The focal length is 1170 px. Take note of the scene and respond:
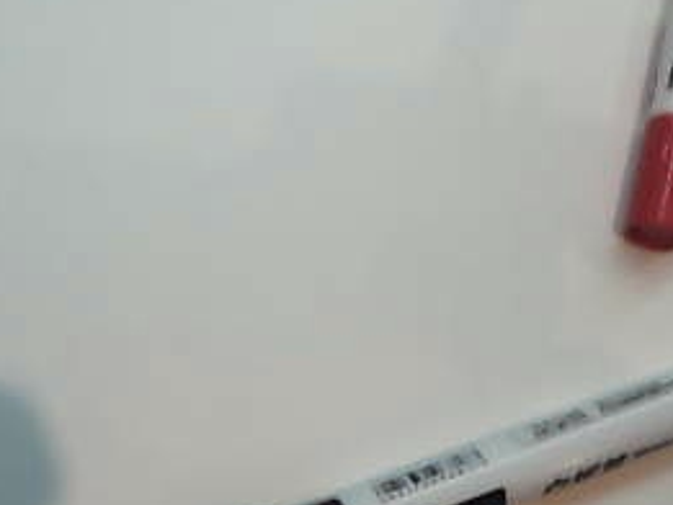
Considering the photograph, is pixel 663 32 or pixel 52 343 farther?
pixel 663 32

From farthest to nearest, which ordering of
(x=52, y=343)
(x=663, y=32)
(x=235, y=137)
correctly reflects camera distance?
(x=663, y=32), (x=235, y=137), (x=52, y=343)

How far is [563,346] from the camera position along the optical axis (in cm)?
26.3

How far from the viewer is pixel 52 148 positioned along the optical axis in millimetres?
251

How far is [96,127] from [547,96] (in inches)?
4.18

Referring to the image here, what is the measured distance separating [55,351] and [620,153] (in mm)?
139

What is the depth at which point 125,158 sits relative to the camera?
0.253 m

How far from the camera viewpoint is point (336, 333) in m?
0.252

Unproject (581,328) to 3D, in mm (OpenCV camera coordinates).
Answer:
(56, 18, 265)

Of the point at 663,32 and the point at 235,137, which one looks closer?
the point at 235,137

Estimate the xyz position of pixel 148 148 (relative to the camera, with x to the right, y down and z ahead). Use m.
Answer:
(-0.040, -0.022, 0.255)

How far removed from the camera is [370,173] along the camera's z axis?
265 mm

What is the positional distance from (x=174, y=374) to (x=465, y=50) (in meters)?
0.104

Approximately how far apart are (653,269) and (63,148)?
13.7cm

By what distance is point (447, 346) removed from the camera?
257 mm

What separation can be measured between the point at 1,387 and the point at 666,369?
0.474ft

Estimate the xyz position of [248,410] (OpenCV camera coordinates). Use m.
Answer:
(-0.018, 0.032, 0.244)

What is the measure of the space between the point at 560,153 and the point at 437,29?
4.2cm

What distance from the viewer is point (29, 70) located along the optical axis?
25.4 cm

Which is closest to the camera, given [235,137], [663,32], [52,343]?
[52,343]

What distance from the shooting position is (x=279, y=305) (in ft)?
0.825

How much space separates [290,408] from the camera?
0.806ft
